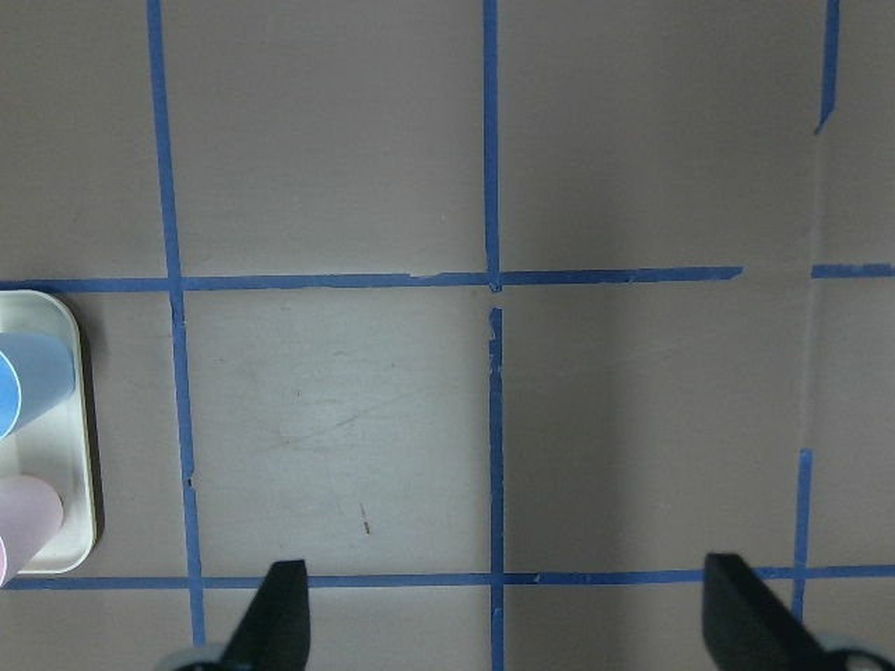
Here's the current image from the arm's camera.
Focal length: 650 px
- With depth held fixed, what translation aligns the gripper with the blue cup (cm)? No need to be exact.
= 30 to the left; 1 up
- Estimate the camera's range to the blue cup. (Unit: cm) No need to be exact.
= 44
